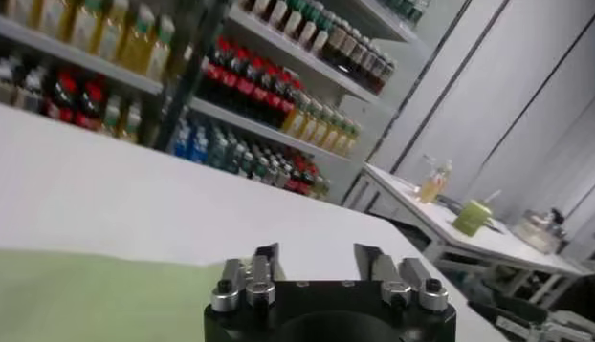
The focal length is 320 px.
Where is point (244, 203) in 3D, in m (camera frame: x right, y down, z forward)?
(-0.087, 0.054, 0.520)

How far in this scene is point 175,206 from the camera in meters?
0.414

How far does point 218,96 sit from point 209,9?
13.32 inches

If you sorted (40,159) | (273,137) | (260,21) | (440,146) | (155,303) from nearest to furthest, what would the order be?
1. (155,303)
2. (40,159)
3. (260,21)
4. (273,137)
5. (440,146)

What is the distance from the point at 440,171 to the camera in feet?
4.424

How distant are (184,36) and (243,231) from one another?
2.854ft

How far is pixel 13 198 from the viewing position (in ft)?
0.953

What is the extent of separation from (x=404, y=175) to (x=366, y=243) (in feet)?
8.268

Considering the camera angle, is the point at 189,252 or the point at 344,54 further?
the point at 344,54

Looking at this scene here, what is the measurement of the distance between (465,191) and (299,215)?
140.58 inches

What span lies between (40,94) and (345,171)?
1.311 m

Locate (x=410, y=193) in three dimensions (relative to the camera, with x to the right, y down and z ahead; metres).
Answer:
(0.535, 0.106, 1.481)

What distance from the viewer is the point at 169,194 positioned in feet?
1.416

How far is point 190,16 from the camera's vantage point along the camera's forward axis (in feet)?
3.532

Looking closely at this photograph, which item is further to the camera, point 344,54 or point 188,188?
point 344,54

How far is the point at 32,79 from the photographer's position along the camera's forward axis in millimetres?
982

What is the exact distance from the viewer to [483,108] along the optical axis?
3.073 metres

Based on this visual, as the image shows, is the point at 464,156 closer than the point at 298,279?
No

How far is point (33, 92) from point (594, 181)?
5.372m

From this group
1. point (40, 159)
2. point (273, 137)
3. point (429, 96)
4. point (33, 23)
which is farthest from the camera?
point (429, 96)

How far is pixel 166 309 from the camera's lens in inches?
10.89

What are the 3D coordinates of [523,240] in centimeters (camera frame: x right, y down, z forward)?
(167.3, 51.2, 229.2)

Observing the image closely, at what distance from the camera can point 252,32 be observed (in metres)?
1.415
